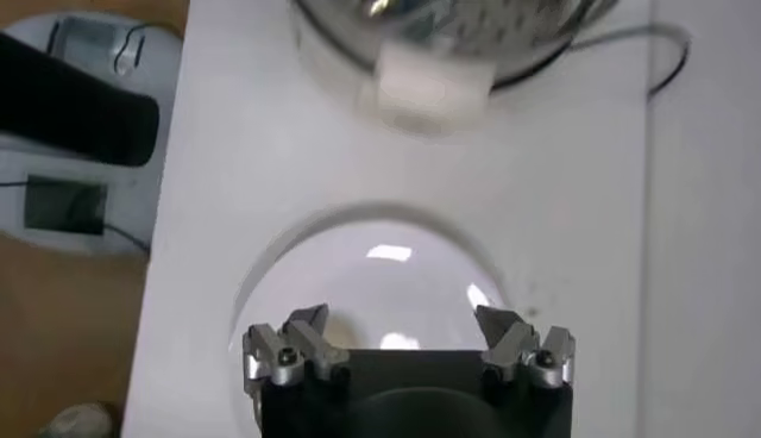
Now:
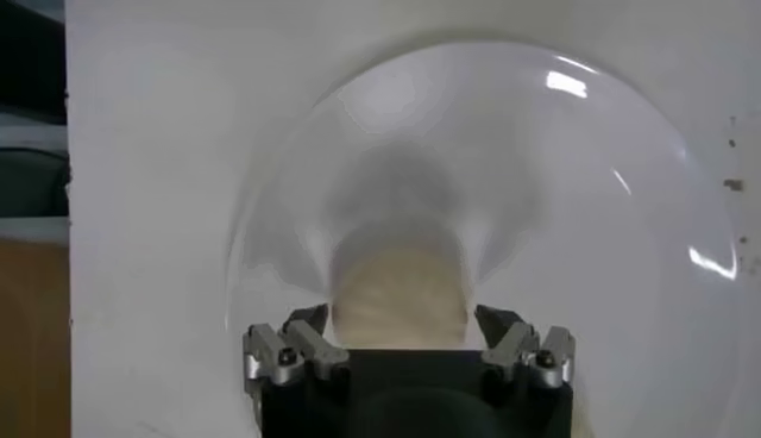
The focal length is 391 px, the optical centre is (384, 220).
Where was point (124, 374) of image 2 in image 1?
[159, 378]
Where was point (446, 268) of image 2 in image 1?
[355, 341]
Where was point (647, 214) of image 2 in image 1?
[472, 326]
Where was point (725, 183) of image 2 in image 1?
[525, 312]
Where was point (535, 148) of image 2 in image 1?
[415, 279]
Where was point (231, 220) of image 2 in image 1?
[236, 297]
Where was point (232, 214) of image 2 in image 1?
[238, 293]
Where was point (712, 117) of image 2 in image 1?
[523, 272]
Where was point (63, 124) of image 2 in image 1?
[98, 162]
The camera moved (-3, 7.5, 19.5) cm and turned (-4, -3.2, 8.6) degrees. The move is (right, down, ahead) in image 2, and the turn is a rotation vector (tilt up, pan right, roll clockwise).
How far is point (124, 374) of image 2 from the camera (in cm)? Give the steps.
Match in image 1: (159, 378)
Lens distortion: small
Corrected for the turn = (159, 378) rotated by (4, 3.2, -8.6) degrees = (215, 372)
Shift in x = 215 − 124 = 91 px
Pixels from centre = 215 − 384 = -169 px
Depth = (focal length × move right − pixels from centre × move ahead) ÷ shift = (391 × (-3) − (-169) × 19.5) ÷ 91 = (-1173 − (-3295.5)) ÷ 91 = 2122.5 ÷ 91 = 23.3 cm
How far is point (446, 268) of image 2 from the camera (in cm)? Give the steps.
Match in image 1: (355, 341)
Lens distortion: small
Corrected for the turn = (355, 341) rotated by (4, 3.2, -8.6) degrees = (393, 313)
Shift in x = 393 − 446 = -53 px
Pixels from centre = 393 − 384 = 9 px
Depth = (focal length × move right − pixels from centre × move ahead) ÷ shift = (391 × (-3) − 9 × 19.5) ÷ (-53) = (-1173 − 175.5) ÷ (-53) = -1348.5 ÷ (-53) = 25.4 cm
